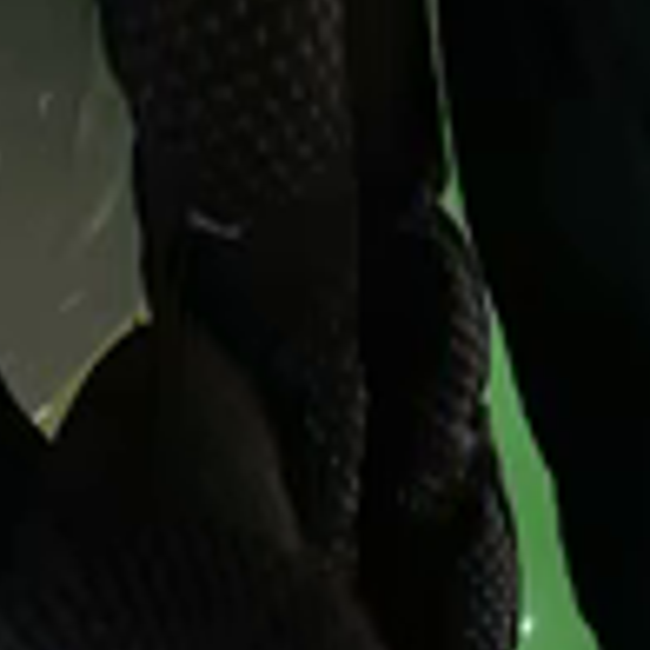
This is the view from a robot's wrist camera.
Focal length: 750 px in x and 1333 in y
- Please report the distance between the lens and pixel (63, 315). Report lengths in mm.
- Depth: 240 mm.
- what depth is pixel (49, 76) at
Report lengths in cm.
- Somewhere near 13.4 cm.
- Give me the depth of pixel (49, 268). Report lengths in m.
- Pixel (49, 268) sits about 0.199 m away.
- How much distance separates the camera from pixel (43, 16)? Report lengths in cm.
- Roughly 12.0 cm.
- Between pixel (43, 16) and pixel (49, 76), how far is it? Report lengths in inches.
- Around 0.6 in.
